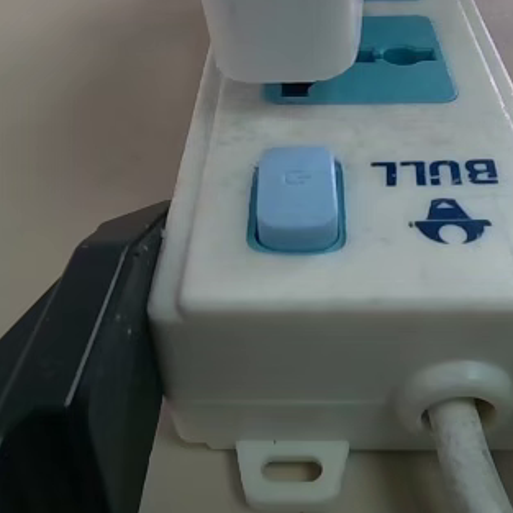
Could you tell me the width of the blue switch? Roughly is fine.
1 cm
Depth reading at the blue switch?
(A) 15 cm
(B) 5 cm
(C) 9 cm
(C) 9 cm
